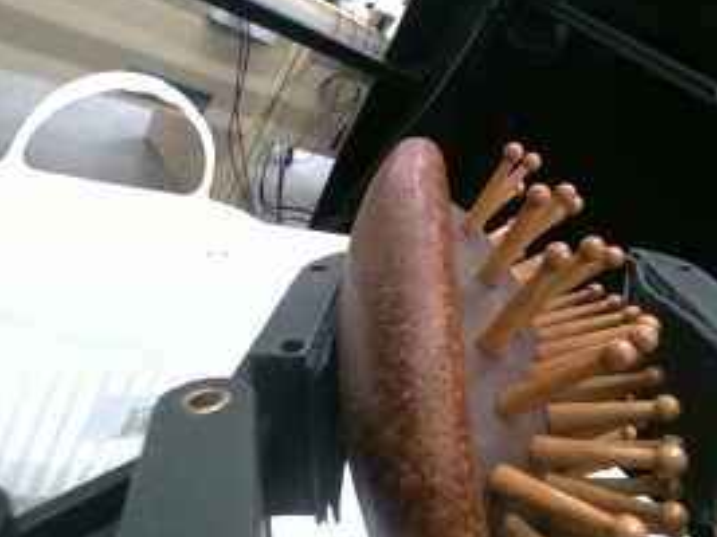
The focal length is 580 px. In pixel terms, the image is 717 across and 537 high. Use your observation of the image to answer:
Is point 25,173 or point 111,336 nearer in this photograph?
point 111,336

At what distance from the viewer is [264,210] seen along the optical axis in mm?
1891

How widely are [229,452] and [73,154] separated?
1937mm

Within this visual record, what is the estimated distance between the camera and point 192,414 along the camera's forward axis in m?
0.07

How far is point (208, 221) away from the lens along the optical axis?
13.08 inches

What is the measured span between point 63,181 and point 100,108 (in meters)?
2.04

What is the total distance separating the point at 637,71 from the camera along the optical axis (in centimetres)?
123.3

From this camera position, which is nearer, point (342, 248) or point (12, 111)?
point (342, 248)

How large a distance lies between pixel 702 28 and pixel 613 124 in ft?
0.87

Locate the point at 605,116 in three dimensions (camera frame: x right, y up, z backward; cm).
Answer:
(58.5, 36.0, -131.3)

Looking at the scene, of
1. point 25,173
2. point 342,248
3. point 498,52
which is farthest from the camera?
point 498,52

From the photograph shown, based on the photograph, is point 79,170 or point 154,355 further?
point 79,170

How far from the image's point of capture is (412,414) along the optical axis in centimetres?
6.6

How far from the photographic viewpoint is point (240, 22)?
56.91 inches

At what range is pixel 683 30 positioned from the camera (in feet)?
3.83

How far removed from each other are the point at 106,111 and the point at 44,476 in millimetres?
2110

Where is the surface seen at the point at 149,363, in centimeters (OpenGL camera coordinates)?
(-7.7, -3.6, -22.9)

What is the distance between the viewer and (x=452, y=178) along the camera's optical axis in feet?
5.25

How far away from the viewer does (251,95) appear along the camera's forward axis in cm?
159.7

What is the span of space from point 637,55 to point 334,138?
36.45 inches

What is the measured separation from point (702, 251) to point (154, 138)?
173.7 cm

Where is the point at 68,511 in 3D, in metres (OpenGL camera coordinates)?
(-0.030, -0.026, -0.066)

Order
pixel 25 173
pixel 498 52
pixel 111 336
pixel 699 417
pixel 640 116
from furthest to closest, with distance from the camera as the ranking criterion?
1. pixel 498 52
2. pixel 640 116
3. pixel 25 173
4. pixel 111 336
5. pixel 699 417
